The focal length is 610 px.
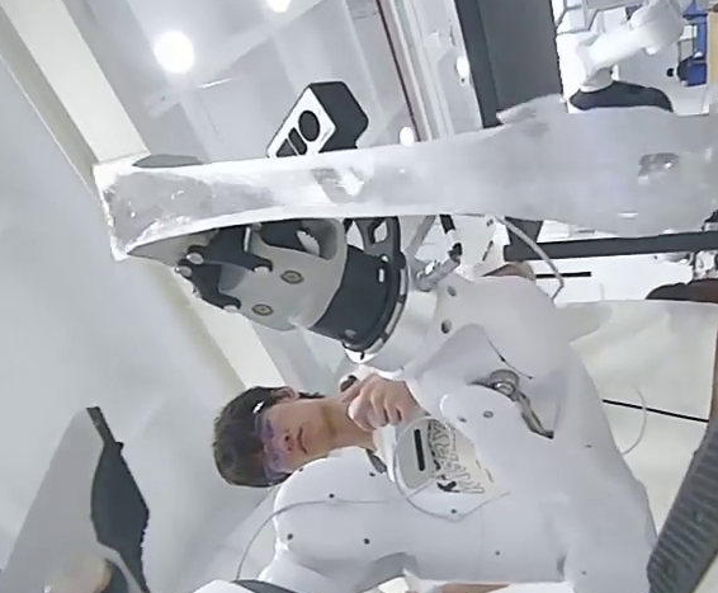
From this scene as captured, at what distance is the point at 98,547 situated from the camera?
8.5cm

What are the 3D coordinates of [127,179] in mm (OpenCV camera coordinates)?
(-109, -51, 303)

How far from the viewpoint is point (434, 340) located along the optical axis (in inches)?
14.39

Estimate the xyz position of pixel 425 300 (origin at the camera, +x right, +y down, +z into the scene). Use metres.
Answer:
(0.036, 0.007, 0.357)

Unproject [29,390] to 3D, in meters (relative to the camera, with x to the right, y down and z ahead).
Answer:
(-1.669, 0.507, 3.255)

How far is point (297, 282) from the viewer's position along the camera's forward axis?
33.2 centimetres

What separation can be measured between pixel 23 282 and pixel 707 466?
3639 millimetres

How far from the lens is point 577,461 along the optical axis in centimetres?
41.0

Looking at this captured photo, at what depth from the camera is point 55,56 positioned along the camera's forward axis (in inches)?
127.16

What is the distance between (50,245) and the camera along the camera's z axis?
3.392m

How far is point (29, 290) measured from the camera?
3.293 metres

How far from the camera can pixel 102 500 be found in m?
0.095

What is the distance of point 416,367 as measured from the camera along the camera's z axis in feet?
1.235
